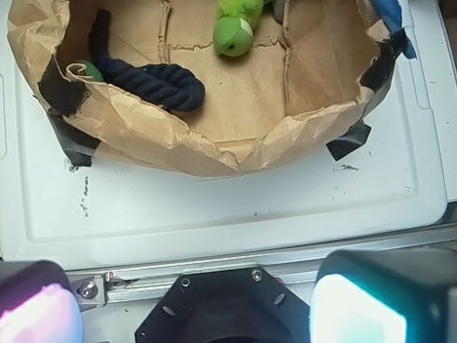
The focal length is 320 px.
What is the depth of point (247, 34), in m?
0.27
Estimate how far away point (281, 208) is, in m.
0.29
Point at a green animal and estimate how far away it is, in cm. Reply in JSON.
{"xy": [242, 1], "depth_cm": 26.0}
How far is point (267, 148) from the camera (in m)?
0.16
